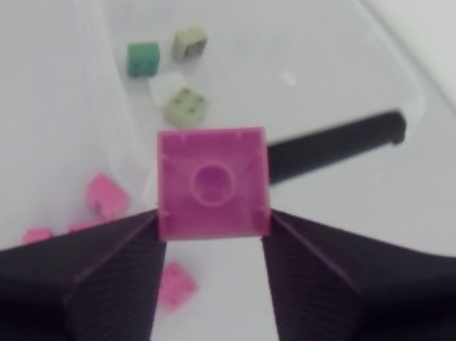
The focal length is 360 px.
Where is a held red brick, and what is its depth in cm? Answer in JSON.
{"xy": [213, 179], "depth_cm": 9.7}
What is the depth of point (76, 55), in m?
0.365
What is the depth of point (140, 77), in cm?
37.0
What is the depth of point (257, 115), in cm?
38.2
